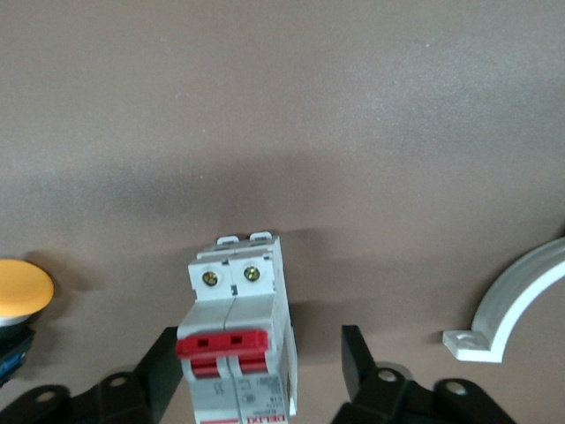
[request] How much space is there between your fingertips and the breaker seen at (x=236, y=346)? Round it.
[reply] I estimate 0.05 m.
